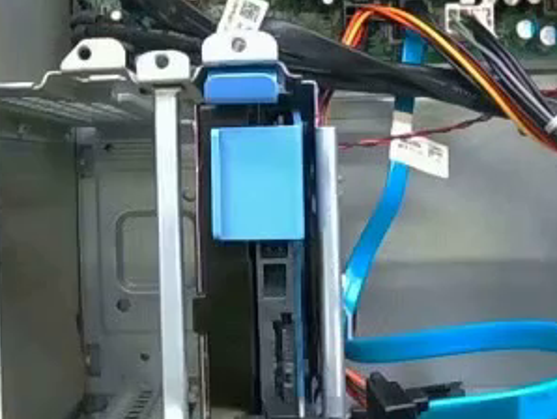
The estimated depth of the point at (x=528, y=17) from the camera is 30.5cm.
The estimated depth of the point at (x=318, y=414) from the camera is 18.1cm.
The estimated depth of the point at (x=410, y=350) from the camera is 21.5cm.
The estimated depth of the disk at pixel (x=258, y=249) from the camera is 17.6cm.
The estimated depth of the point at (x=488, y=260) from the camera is 33.1cm.
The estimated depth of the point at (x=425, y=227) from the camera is 33.1cm.
